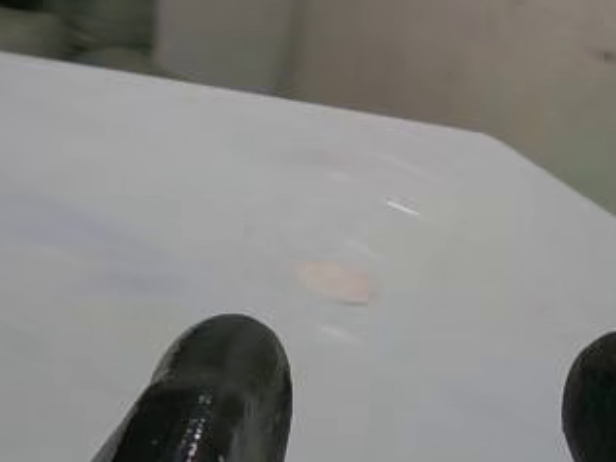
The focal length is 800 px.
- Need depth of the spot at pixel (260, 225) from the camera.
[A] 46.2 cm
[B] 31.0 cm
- A
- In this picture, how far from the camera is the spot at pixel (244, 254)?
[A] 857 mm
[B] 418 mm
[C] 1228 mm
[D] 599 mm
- B
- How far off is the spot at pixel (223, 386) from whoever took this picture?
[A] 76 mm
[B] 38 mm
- A
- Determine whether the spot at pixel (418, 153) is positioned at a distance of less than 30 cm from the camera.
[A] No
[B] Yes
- A
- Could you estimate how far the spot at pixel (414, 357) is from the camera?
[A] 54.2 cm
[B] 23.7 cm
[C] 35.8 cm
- C
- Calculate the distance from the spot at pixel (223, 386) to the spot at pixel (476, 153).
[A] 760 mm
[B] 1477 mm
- A
